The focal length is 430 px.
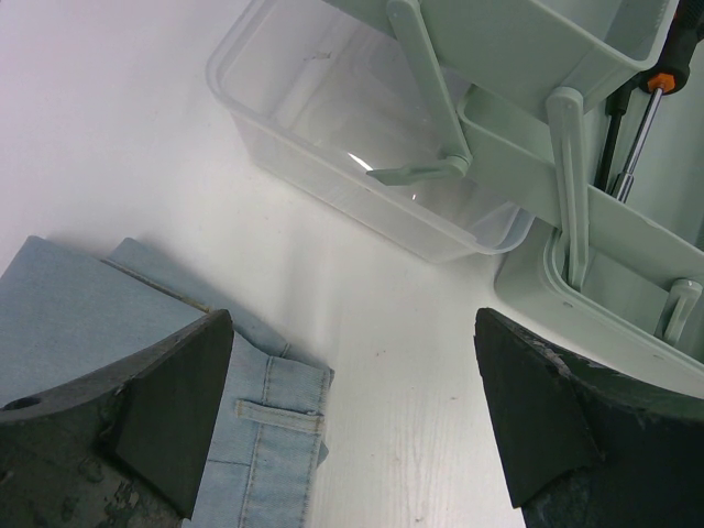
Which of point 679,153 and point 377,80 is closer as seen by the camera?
point 679,153

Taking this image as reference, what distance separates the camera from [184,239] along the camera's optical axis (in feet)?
1.08

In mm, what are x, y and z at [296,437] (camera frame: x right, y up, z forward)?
(-40, -113, 277)

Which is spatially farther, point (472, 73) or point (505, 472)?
point (472, 73)

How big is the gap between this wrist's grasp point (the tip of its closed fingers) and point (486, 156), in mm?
116

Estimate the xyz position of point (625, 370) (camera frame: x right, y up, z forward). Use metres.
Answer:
(0.212, -0.085, 0.337)

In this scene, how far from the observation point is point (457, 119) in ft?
0.65

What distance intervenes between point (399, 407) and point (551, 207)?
0.618 ft

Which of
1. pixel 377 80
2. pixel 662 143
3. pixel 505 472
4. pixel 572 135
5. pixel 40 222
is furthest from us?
pixel 377 80

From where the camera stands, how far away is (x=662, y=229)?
200mm

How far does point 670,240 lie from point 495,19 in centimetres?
13.8

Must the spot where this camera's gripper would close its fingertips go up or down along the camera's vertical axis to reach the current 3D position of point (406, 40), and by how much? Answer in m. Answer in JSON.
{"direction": "up", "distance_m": 0.106}

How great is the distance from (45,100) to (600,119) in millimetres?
404

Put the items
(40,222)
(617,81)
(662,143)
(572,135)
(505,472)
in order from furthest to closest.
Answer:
(40,222), (662,143), (572,135), (617,81), (505,472)

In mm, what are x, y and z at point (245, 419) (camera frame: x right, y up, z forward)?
(-73, -102, 278)

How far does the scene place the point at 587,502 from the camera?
7.7cm

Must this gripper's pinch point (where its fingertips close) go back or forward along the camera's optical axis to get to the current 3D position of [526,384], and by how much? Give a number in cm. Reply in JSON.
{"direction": "back", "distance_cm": 4.6}

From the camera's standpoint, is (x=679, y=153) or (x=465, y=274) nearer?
(x=679, y=153)

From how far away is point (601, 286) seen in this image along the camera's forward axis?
25.8cm

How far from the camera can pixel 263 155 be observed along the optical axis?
314mm

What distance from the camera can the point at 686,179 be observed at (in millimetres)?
257

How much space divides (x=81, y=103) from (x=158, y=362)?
1.109ft

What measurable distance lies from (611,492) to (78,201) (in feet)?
1.21

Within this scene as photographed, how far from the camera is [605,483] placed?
72mm

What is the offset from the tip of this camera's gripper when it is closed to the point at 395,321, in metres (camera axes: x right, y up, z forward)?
(0.031, -0.027, 0.191)

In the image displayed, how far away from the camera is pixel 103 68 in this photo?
350mm

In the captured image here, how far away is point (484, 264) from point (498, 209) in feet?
0.27
